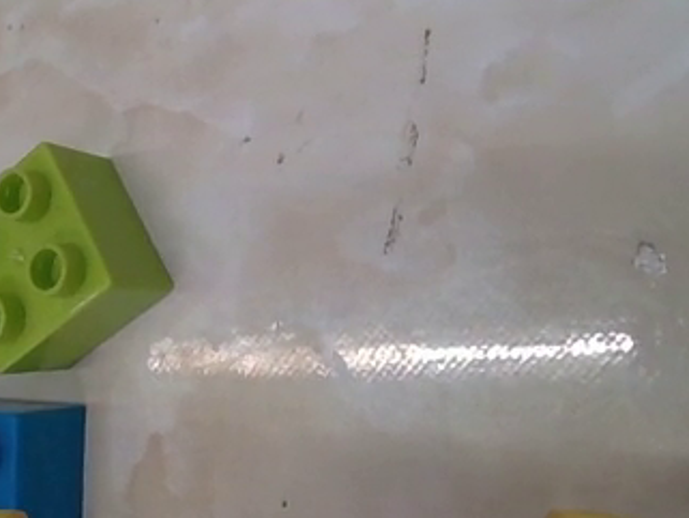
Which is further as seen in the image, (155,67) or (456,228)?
(155,67)

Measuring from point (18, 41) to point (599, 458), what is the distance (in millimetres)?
143

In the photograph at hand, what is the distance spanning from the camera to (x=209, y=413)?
155 millimetres

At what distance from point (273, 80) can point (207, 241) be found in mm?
32

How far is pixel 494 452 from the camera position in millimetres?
135

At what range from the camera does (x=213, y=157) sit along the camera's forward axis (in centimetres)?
15.8

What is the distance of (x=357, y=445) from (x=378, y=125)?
5.4 centimetres

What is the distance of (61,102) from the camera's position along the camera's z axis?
173 mm

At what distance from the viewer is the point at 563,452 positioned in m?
0.13

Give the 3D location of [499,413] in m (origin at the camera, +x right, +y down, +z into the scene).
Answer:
(0.024, 0.024, 0.135)

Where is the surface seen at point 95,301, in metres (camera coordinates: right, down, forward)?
(-0.044, 0.007, 0.145)

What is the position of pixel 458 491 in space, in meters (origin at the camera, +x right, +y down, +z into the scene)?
(0.018, 0.037, 0.137)

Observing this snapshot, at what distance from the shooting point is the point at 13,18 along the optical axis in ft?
0.59

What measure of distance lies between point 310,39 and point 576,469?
85 mm

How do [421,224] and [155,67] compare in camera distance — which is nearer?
[421,224]

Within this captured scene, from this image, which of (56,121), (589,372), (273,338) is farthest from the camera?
(56,121)

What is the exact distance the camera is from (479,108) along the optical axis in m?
0.14

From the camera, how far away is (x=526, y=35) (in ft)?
0.45

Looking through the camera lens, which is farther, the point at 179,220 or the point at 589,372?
the point at 179,220

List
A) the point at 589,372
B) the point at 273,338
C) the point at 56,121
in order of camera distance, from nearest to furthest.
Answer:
the point at 589,372, the point at 273,338, the point at 56,121

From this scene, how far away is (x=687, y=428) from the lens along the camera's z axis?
0.410 feet

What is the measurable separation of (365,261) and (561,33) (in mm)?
48

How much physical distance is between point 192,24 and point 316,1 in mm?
27
